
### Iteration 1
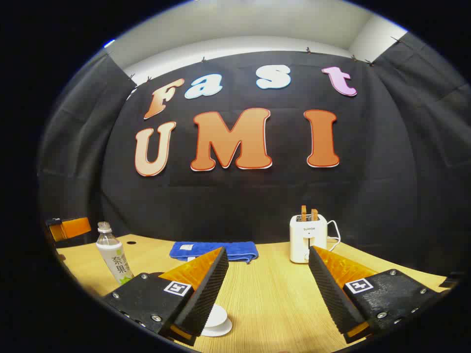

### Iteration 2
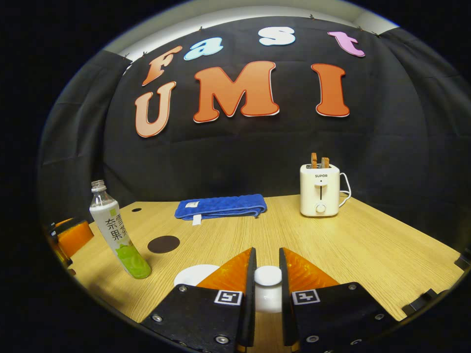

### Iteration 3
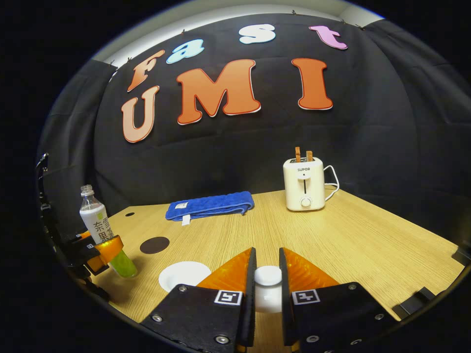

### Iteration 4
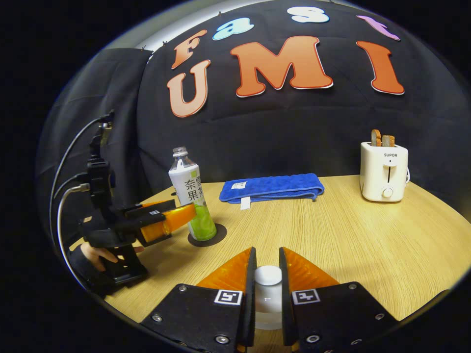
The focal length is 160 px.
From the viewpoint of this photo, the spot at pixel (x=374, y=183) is 30.9cm away.
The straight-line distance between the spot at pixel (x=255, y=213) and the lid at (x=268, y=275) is 34.7cm.
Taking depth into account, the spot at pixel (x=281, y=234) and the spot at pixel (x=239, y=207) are 21.7cm apart.
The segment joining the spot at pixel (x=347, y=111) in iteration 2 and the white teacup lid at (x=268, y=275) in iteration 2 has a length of 82.2cm.
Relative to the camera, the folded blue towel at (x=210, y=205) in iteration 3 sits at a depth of 64.8cm.
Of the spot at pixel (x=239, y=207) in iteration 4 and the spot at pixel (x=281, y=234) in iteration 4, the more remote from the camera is the spot at pixel (x=239, y=207) in iteration 4.
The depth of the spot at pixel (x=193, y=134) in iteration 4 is 79.0cm.
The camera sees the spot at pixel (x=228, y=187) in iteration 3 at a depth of 78.2cm.
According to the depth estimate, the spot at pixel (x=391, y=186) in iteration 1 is 48.4cm from the camera.
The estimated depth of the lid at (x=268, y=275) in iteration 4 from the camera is 10.0cm.
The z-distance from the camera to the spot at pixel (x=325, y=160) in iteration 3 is 68.1cm.
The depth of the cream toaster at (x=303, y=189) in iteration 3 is 45.8cm.
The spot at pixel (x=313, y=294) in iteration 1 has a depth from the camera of 23.2cm.
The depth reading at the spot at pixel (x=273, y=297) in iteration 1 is 25.8cm.
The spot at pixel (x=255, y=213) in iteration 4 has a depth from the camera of 44.4cm.
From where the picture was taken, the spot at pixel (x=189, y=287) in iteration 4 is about 7.0cm away.
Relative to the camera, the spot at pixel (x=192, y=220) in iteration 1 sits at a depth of 77.4cm.
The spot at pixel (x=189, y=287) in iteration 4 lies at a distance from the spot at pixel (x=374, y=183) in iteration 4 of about 47.6cm.
